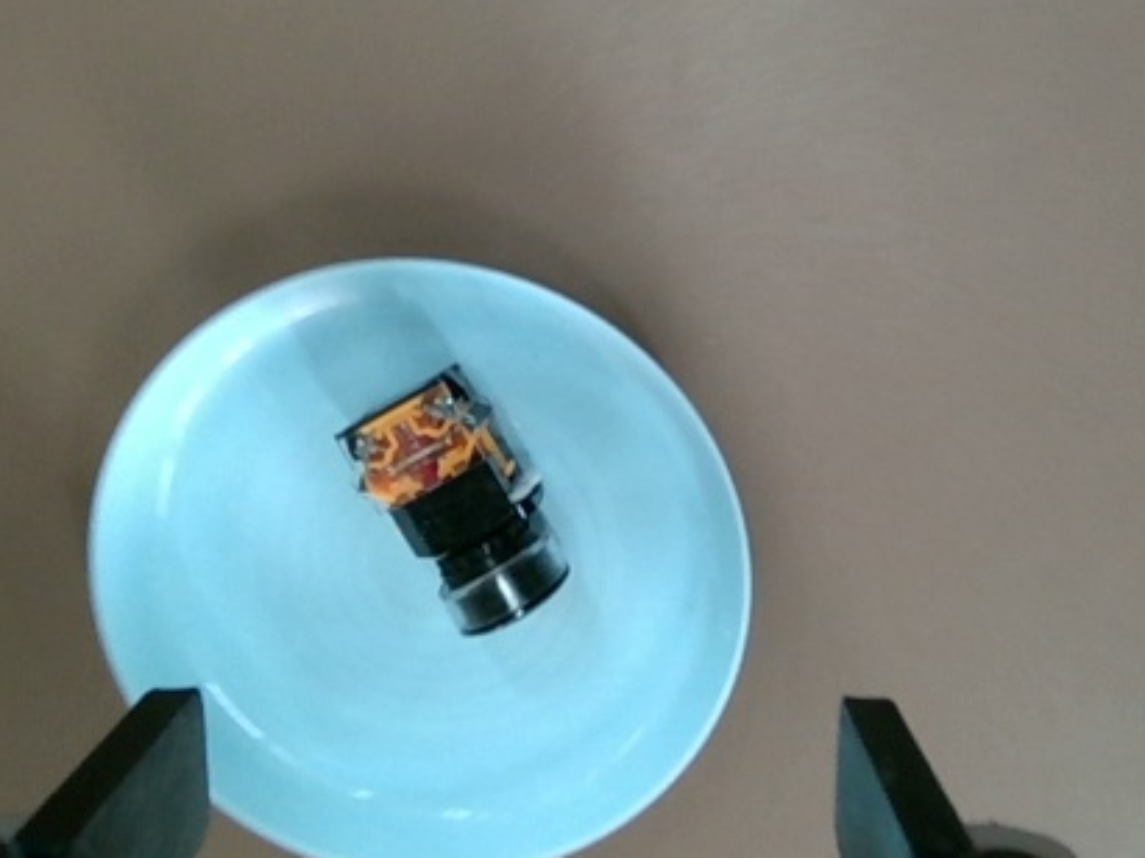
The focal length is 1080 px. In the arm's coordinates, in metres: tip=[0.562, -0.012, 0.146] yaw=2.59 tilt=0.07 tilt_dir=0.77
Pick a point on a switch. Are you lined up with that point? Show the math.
Switch: at (455, 494)
Where the gripper would land: (568, 450)
Offset right in the image ~ -0.028 m
Offset up in the image ~ -0.002 m
Image right, in the arm's axes = (cos(yaw), sin(yaw)) = (cos(2.59), sin(2.59)) = (-0.852, 0.524)
Image up, in the arm's axes = (-sin(yaw), cos(yaw)) = (-0.524, -0.852)
Move = offset right * image right + offset up * image up = -0.028 * (-0.852, 0.524) + (-0.002) * (-0.524, -0.852) = (0.025, -0.013) m
New position = tip + move = (0.562, -0.012) + (0.025, -0.013) = (0.587, -0.025) m
Distance to move = sqrt(0.025**2 + (-0.013)**2) = 0.028 m
Lined up (within 0.02 m)? 0.028 >= 0.02, so no
